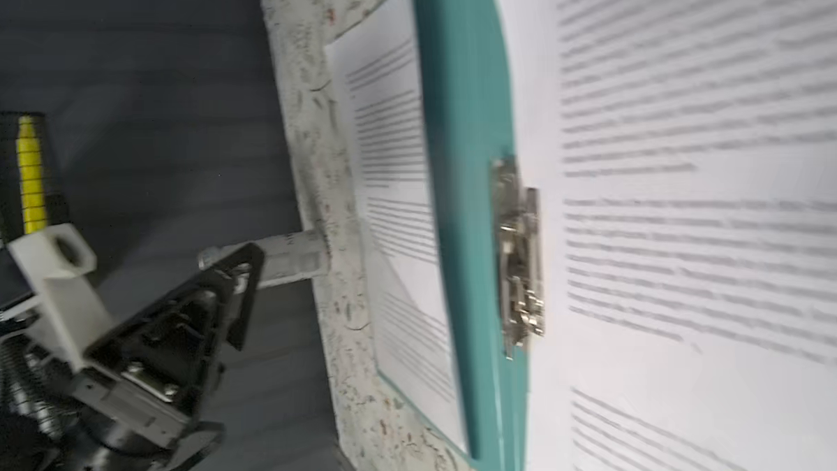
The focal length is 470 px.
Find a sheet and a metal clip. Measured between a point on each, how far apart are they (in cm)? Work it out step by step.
Sheet: at (371, 55), depth ≈ 35.7 cm
Metal clip: at (516, 200), depth ≈ 23.4 cm
Difference in the image plane ≈ 15.3 cm
Depth difference = 35.7 - 23.4 = 12.3 cm
Straight-line distance = √(difference in the image plane² + depth difference²) = √(15.3² + 12.3²) = 19.6 cm
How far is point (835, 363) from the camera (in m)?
0.13
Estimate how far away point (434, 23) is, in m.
0.28
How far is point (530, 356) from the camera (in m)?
0.25
